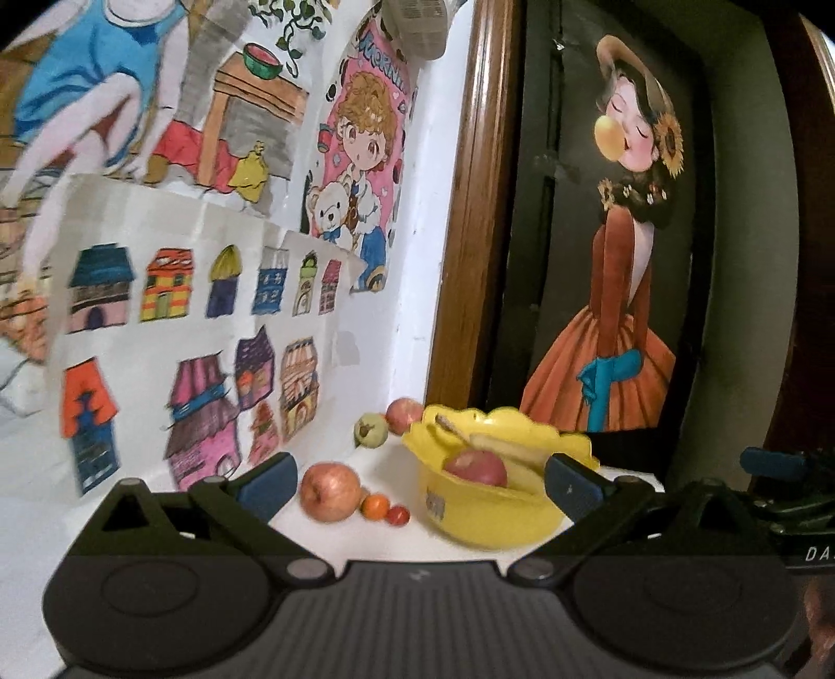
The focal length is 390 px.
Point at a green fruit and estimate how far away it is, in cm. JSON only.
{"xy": [370, 430], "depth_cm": 56.4}
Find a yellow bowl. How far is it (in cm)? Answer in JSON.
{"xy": [522, 522], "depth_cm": 32.8}
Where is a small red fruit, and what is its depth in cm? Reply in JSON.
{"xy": [396, 514], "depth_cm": 39.4}
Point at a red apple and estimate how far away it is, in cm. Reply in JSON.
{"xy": [476, 468], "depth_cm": 35.2}
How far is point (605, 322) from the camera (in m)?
0.950
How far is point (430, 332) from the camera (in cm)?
68.3
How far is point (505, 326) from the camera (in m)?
0.873
